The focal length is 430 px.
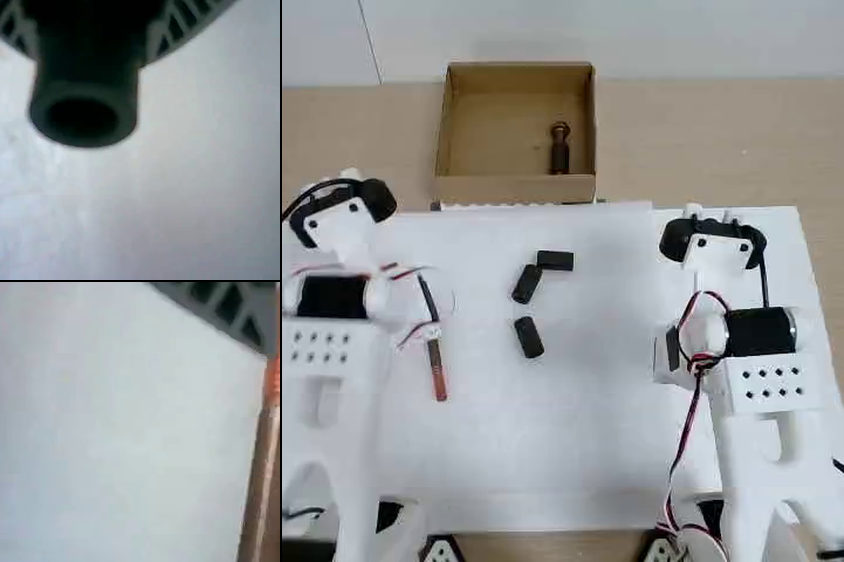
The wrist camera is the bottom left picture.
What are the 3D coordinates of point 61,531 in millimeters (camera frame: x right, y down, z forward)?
(-39, 55, 214)

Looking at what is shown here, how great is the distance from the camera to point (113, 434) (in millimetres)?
203

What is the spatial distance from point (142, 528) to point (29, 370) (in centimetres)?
9.4

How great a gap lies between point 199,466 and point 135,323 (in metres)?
0.07

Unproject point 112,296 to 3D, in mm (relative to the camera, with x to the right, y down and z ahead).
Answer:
(-12, -55, 191)

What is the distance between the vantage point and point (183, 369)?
0.649ft

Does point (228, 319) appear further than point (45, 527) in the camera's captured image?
No

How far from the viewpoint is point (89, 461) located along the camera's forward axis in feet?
0.68

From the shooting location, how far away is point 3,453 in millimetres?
205

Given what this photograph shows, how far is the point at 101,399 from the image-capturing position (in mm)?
200

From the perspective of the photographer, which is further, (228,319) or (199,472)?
(199,472)

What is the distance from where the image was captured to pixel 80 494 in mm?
210

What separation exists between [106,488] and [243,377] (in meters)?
0.09

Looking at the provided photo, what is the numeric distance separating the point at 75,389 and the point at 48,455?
34mm

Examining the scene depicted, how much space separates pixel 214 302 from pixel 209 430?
0.13 m

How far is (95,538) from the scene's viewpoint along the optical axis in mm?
215

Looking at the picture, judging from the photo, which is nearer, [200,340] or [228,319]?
[228,319]

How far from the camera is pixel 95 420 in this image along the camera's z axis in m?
0.20

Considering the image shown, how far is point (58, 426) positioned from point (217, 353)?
81 millimetres

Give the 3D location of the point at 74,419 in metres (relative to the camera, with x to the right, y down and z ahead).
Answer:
(-0.031, -0.001, 0.201)

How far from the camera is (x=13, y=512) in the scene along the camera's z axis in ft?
0.69
